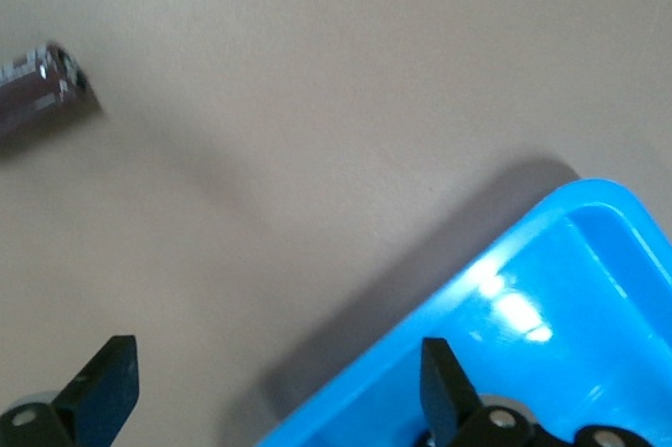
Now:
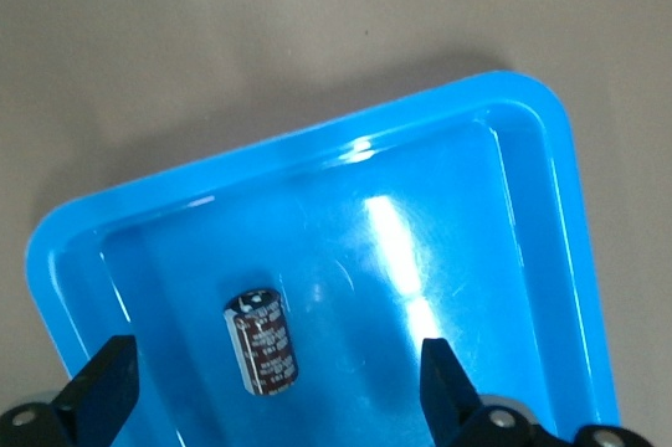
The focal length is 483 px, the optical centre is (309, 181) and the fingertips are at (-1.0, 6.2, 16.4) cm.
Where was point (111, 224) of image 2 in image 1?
[296, 445]
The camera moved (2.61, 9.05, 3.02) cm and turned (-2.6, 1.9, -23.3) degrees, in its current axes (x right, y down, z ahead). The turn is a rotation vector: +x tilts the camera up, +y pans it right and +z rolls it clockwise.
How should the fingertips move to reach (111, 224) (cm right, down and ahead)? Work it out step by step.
In image 1: (296, 445)
Lens distortion: small
With the camera's turn undone = (296, 445) rotated by (2.6, -1.9, 23.3) degrees = (184, 390)
Parallax in y = 390 - 224 = 166 px
Pixels from centre = 390 - 181 = 209 px
Depth = (focal length * move down - pixels from centre * move ahead) / parallax = (483 * 9.05 - 209 * 3.02) / 166 = (4371.15 - 631.18) / 166 = 3739.97 / 166 = 22.5 cm
Right of the camera = (x - centre x) * depth / focal length = (111 - 309) * 22.5 / 483 = -9.2 cm
Down from the camera = (y - centre y) * depth / focal length = (224 - 181) * 22.5 / 483 = 2.0 cm
Offset = (right, down, depth) - fingertips = (-9.2, 2.0, 22.5) - (-1.0, 6.2, 16.4) = (-8.2, -4.2, 6.1) cm
Between the fingers? no
